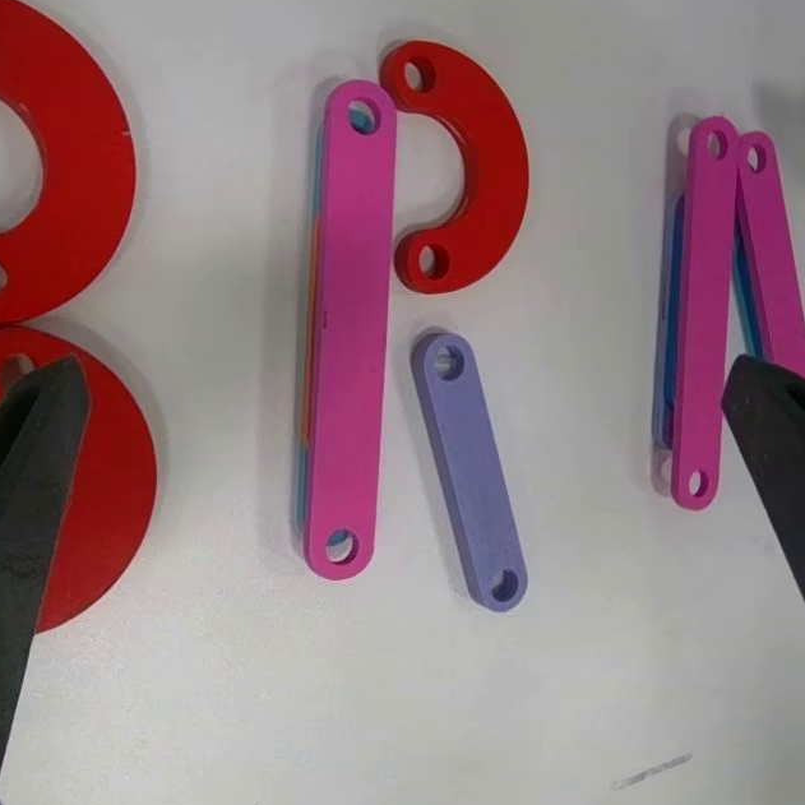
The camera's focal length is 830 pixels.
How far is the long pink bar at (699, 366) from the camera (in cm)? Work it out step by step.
Actual size ≈ 13.0 cm
Edge pixels: (690, 508), (716, 116)
Size in pixels = √((716 − 690)² + (508 − 116)²) = 393 px
Distance from the camera = focal length × actual size ÷ size in pixels = 830 × 13.0 ÷ 393 = 27.5 cm
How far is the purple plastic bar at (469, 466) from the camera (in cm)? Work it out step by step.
Actual size ≈ 8.7 cm
Edge pixels: (436, 333), (505, 611)
Size in pixels = √((505 − 436)² + (611 − 333)²) = 286 px
Distance from the camera = focal length × actual size ÷ size in pixels = 830 × 8.7 ÷ 286 = 25.2 cm
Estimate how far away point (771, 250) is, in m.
0.286
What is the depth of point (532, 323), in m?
0.256
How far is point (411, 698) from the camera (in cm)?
24.7
